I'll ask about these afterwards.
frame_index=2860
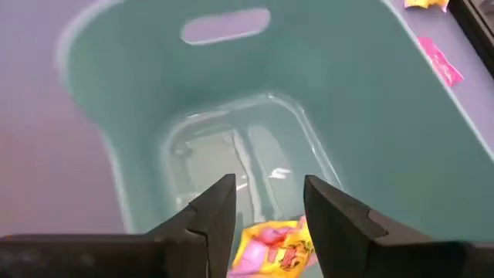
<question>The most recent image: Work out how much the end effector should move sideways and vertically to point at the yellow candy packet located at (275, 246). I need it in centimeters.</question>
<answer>Getting the TCP in line with the yellow candy packet located at (275, 246) takes 0.8 cm right and 7.7 cm down.</answer>
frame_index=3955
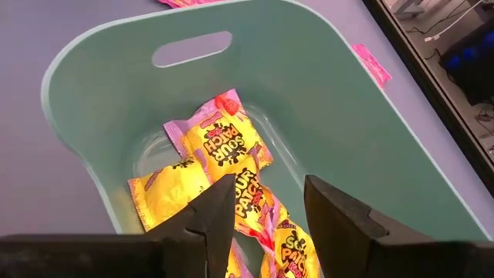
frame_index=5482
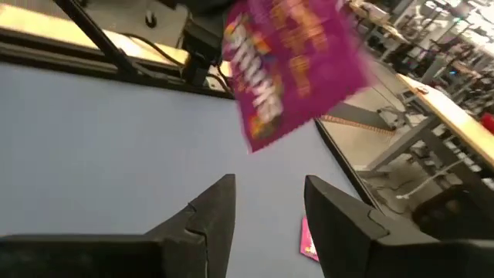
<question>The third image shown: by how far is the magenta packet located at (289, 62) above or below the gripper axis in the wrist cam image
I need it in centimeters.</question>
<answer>The gripper's vertical error to the magenta packet located at (289, 62), expressed in its own frame, is 4.9 cm up.</answer>
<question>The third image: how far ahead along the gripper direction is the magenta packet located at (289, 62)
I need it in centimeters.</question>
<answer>Along the gripper's pointing direction, the magenta packet located at (289, 62) lies ahead of the fingertips by 1.1 cm.</answer>
